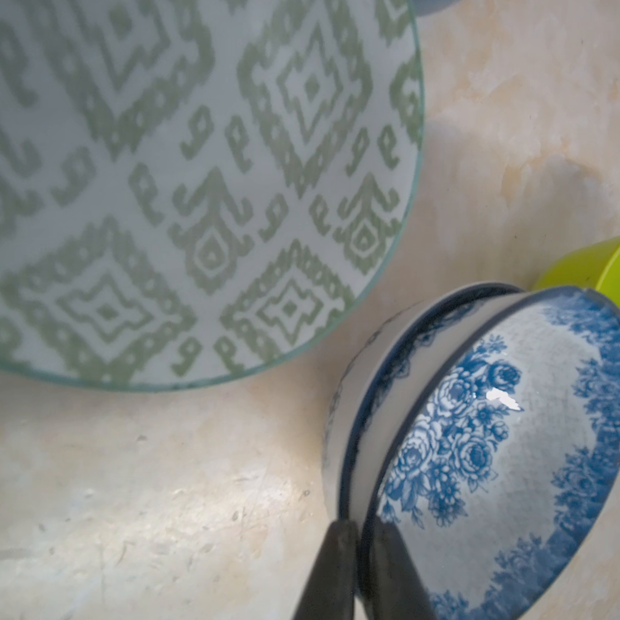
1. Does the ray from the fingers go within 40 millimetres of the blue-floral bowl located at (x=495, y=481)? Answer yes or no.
no
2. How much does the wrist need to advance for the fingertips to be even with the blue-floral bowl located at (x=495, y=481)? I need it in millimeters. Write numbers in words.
forty-four millimetres
